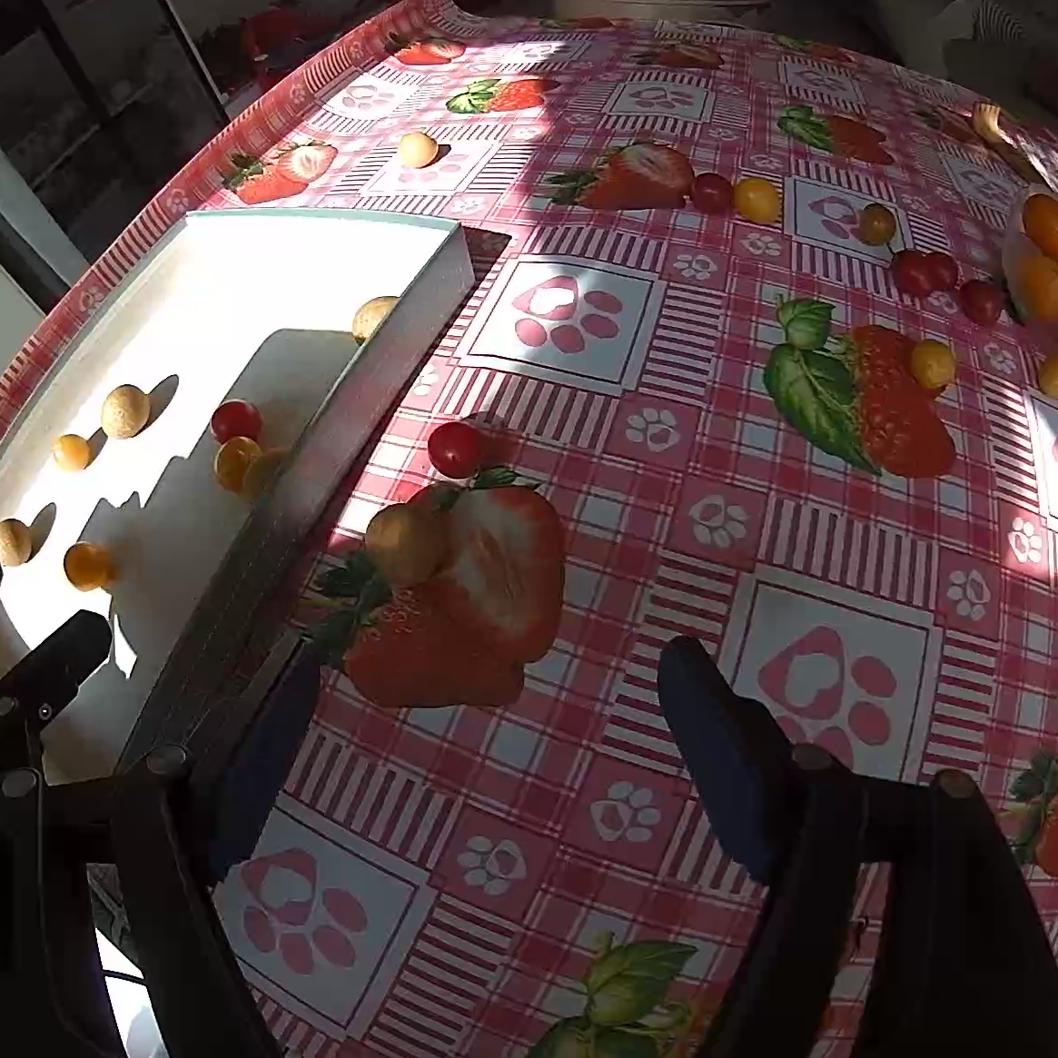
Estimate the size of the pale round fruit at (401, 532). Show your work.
Actual span ≈ 2.5 cm
Edge pixels: (386, 508), (430, 577)
Span in the image = √((430 - 386)² + (577 - 508)²) = 82 px
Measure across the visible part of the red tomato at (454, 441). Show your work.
Actual span ≈ 1.9 cm
Edge pixels: (454, 421), (454, 478)
Span in the image = 478 - 421 = 57 px
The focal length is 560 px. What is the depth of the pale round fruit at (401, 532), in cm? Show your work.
Depth = focal length × actual span / span in the image = 560 × 2.5 / 82 = 17.1 cm
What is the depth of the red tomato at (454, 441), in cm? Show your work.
Depth = focal length × actual span / span in the image = 560 × 1.9 / 57 = 18.7 cm
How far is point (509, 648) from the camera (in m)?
0.163
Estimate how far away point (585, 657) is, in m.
0.157
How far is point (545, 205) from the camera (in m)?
0.263
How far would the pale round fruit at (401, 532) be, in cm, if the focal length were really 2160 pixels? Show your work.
Depth = focal length × actual span / span in the image = 2160 × 2.5 / 82 = 65.9 cm
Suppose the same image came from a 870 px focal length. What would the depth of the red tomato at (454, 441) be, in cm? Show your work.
Depth = focal length × actual span / span in the image = 870 × 1.9 / 57 = 29.0 cm
